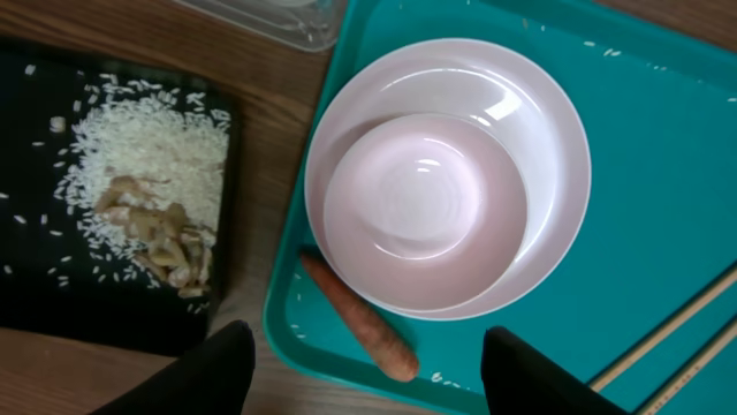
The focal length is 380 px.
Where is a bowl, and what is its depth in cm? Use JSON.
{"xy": [426, 217], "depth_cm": 26.4}
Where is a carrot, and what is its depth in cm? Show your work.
Position in the image: (395, 359)
Opposite edges: (310, 257), (411, 378)
Size in the image = sqrt((411 - 310)**2 + (378 - 257)**2) = 158 px
True size ~ 11.5 cm
Depth = focal length * true size / size in the image = 380 * 11.5 / 158 = 27.7 cm
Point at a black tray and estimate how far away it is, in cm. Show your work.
Position in the image: (129, 316)
Opposite edges: (92, 342), (123, 61)
Size in the image = sqrt((123 - 92)**2 + (342 - 61)**2) = 283 px
True size ~ 19.3 cm
Depth = focal length * true size / size in the image = 380 * 19.3 / 283 = 25.9 cm
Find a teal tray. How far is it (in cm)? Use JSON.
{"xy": [653, 92], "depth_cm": 25.0}
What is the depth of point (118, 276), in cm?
28.2
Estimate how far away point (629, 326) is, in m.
0.29
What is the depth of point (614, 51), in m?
0.24
